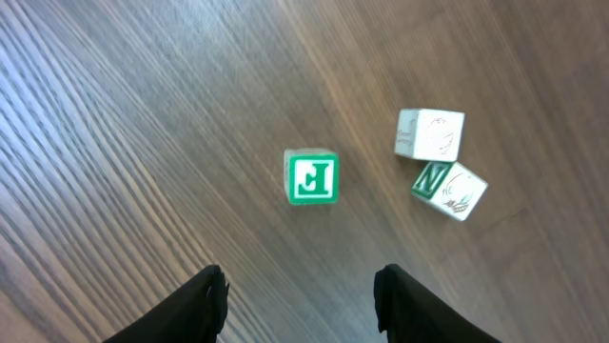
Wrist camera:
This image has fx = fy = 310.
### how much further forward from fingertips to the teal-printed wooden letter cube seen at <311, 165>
89 millimetres

